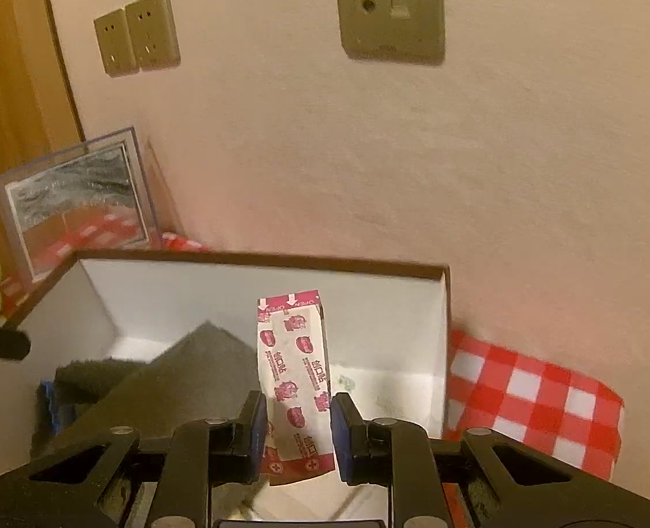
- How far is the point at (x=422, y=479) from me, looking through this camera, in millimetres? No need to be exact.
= 68
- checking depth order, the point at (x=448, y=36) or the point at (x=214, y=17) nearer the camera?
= point at (x=448, y=36)
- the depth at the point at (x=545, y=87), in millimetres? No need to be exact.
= 250
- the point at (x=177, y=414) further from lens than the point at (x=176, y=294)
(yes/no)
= no
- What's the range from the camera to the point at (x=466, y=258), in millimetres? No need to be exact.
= 361
